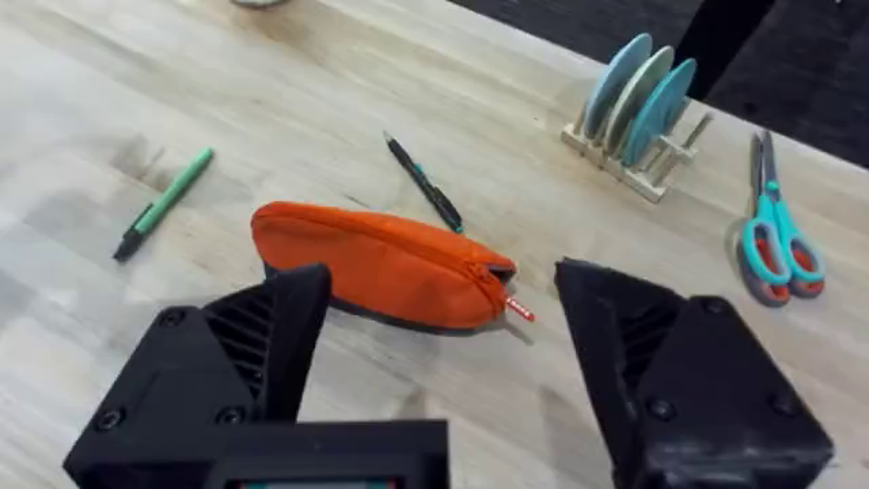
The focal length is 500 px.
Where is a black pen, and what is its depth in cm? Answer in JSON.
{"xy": [432, 192], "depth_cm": 51.8}
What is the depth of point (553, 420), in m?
0.43
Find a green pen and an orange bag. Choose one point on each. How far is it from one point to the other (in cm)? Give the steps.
Green pen: at (158, 208), depth ~ 49.7 cm
Orange bag: at (417, 276), depth ~ 40.4 cm
Difference across the image ~ 27.1 cm
Depth difference = 49.7 - 40.4 = 9.3 cm
Straight-line distance = sqrt(difference across the image**2 + depth difference**2) = sqrt(27.1**2 + 9.3**2) = 28.7 cm
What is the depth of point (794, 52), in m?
1.84
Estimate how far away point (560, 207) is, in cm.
52.4
